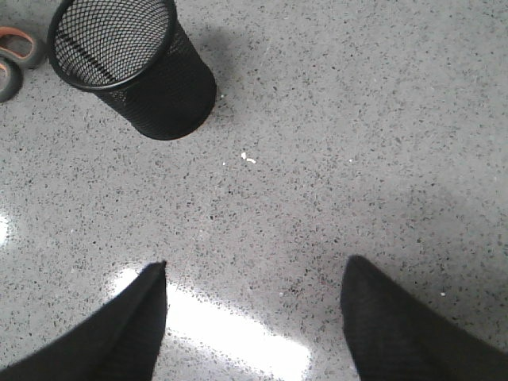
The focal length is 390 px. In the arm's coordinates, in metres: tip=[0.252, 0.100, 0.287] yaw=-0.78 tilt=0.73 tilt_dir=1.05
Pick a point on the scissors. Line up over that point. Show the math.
Scissors: pixel (13, 61)
Where the gripper would land: (312, 305)
Gap right in the image ≈ -0.275 m
Gap up in the image ≈ 0.240 m
Image right, in the arm's axes = (cos(yaw), sin(yaw)) = (cos(-0.78), sin(-0.78)) = (0.711, -0.703)
Image up, in the arm's axes = (-sin(yaw), cos(yaw)) = (0.703, 0.711)
Move = gap right × image right + gap up × image up = -0.275 × (0.711, -0.703) + 0.240 × (0.703, 0.711) = (-0.027, 0.364) m
Goal = tip + move = (0.252, 0.100) + (-0.027, 0.364) = (0.225, 0.464) m
Length of the move = √((-0.027)² + 0.364²) = 0.365 m
Lined up before moving (within 0.02 m)? 0.365 ≥ 0.02, so no
